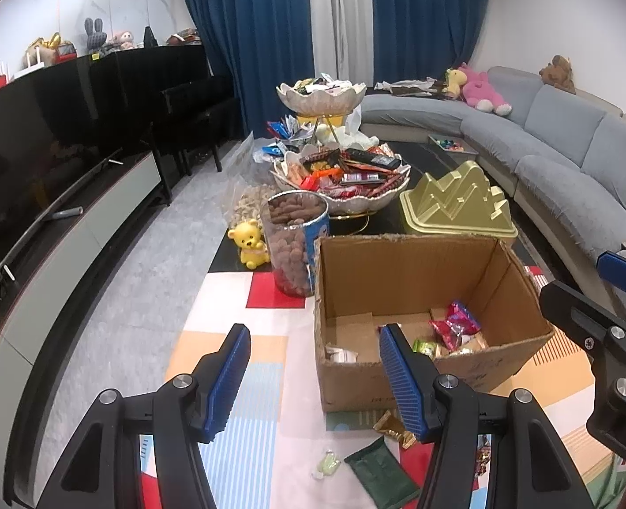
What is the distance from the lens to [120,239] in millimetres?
1134

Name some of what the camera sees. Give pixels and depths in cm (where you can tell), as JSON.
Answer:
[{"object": "gold mountain-shaped tin", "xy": [455, 202], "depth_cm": 37.4}, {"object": "grey sofa", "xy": [583, 158]}, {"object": "gold candy", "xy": [391, 427], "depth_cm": 25.9}, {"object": "pale green sweet", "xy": [327, 463], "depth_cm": 23.2}, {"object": "dark green packet", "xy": [380, 472], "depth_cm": 21.8}, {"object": "open cardboard box", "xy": [411, 264], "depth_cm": 31.2}]

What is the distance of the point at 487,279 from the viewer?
311 mm

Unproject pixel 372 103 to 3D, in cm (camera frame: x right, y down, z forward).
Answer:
(41.6, -105.5, 165.6)

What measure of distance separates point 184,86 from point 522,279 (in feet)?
6.21

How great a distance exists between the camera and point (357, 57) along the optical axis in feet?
6.59

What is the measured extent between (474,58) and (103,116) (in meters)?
3.22

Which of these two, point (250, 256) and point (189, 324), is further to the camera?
point (250, 256)

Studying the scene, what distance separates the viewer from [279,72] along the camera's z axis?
206.7cm

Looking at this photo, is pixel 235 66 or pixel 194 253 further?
pixel 235 66

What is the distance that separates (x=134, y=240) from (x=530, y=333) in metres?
1.71

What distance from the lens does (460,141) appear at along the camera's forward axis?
158.9 centimetres

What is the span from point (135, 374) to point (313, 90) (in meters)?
0.99

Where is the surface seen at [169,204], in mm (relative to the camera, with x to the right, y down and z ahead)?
(-951, -334, 1605)

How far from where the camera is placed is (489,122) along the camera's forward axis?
1.36 m

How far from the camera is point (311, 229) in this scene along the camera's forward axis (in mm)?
352

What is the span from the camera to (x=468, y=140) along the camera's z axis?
1.51 metres

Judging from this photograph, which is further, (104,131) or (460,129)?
(460,129)
